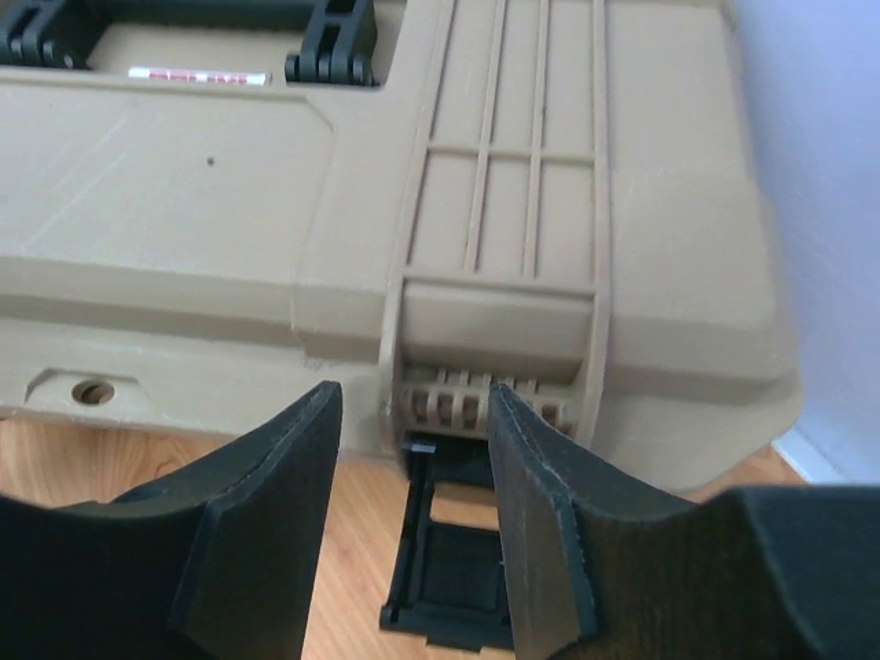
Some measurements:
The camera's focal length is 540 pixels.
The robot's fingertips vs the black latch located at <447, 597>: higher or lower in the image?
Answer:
Higher
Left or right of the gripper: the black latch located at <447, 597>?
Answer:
Right
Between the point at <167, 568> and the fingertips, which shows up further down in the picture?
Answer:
The point at <167, 568>
